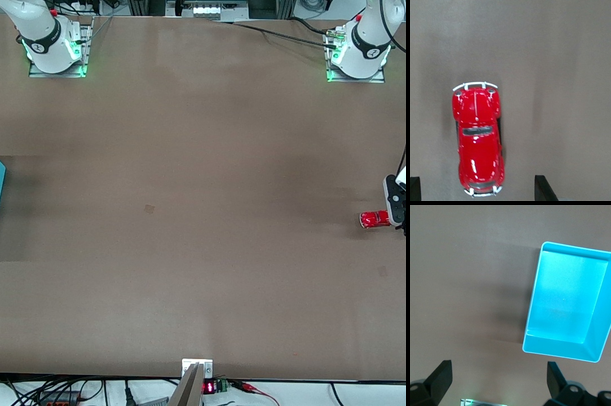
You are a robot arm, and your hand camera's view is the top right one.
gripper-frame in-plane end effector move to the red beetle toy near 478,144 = 0.001 m left, 0.028 m up
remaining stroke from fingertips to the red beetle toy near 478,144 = 0.010 m
